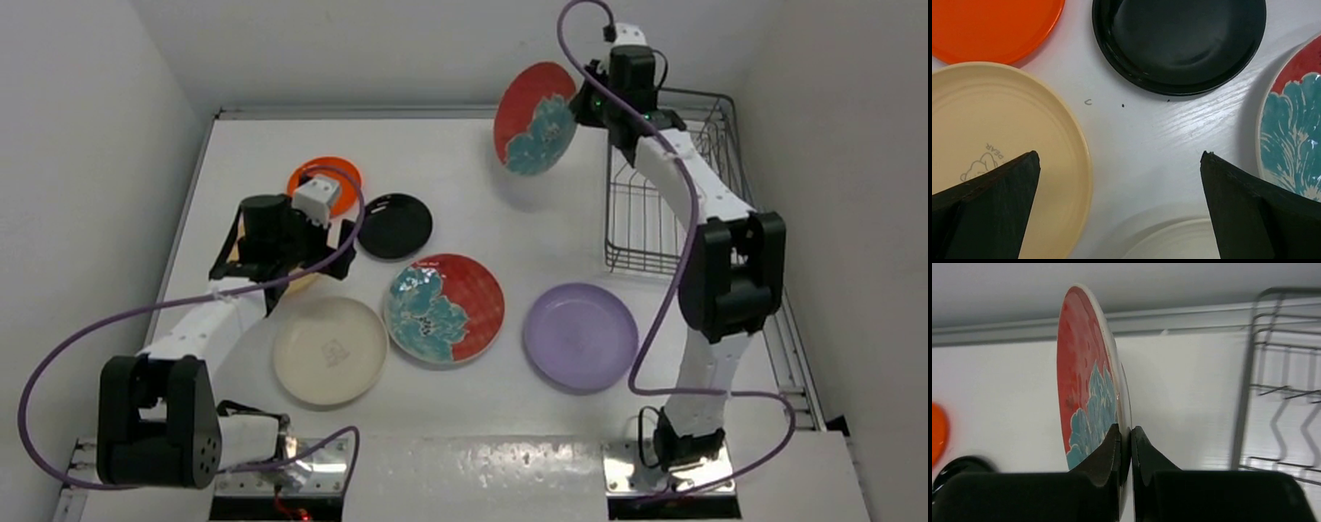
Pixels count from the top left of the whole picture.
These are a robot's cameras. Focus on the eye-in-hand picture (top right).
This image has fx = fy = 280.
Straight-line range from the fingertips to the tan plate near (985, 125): 16.6 cm.
